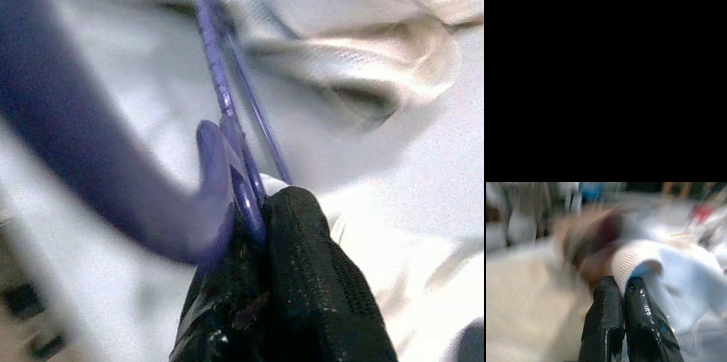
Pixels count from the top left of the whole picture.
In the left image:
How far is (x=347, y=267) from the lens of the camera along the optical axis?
6.5 centimetres

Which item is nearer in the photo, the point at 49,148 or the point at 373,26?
the point at 49,148

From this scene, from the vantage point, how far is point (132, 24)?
0.20 m

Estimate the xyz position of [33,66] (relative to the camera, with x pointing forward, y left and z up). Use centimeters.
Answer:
(5.4, 3.2, 1.7)

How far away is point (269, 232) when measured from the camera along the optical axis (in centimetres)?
7.4

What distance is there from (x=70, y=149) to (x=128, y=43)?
163 millimetres

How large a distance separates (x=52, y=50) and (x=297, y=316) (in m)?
0.07

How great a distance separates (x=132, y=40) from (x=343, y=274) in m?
0.18

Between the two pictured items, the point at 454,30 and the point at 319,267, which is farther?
the point at 454,30

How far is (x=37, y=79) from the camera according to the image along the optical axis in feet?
0.18

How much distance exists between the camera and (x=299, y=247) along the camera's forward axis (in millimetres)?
66

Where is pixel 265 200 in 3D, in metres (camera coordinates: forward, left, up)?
(0.088, -0.006, -0.005)

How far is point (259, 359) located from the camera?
0.06 meters

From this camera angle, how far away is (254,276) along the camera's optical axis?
0.07 m

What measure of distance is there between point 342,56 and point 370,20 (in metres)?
0.02

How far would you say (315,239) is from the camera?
6.8cm

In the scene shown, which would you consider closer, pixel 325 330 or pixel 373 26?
pixel 325 330
